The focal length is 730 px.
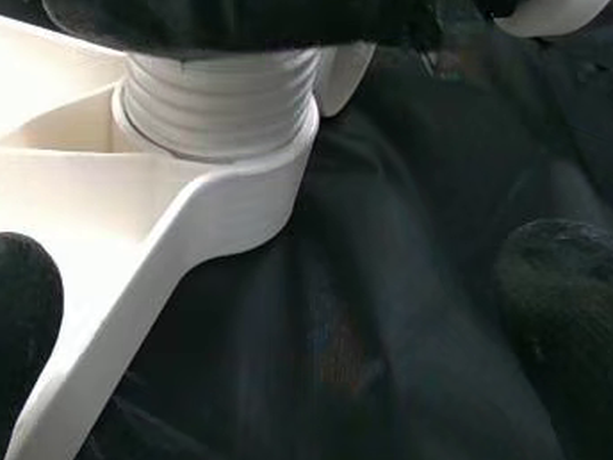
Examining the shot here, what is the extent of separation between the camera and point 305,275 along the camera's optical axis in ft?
0.677

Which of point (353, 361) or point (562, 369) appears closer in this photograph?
point (562, 369)

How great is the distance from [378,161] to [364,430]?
0.101 m

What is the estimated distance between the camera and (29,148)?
0.183 m

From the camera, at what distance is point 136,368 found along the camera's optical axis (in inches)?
6.88

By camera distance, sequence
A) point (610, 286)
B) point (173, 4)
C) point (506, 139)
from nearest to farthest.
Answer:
1. point (610, 286)
2. point (173, 4)
3. point (506, 139)

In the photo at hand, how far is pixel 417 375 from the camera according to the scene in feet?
0.622

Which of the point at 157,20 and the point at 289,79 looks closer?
the point at 157,20

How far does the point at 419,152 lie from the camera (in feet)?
0.836

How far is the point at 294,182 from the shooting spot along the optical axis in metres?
0.200

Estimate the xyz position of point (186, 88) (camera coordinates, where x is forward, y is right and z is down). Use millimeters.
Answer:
(171, -29, -34)

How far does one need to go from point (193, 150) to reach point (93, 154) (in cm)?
2.6

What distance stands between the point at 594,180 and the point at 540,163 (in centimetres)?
1.9

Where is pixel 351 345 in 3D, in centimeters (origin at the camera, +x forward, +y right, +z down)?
(19.3, 1.1, 3.0)

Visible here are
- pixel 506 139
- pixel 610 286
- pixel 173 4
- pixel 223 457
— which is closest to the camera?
pixel 610 286

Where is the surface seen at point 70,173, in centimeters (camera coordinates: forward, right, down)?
(18.2, -6.1, -1.5)

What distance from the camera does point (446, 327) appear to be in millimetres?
202

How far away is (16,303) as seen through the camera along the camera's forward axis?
8.0cm

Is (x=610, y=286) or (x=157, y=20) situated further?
(x=157, y=20)

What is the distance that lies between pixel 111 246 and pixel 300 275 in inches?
2.10

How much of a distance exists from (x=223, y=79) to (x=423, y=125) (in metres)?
0.114

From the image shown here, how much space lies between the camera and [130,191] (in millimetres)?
185

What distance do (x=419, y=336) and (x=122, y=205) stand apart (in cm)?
8.6
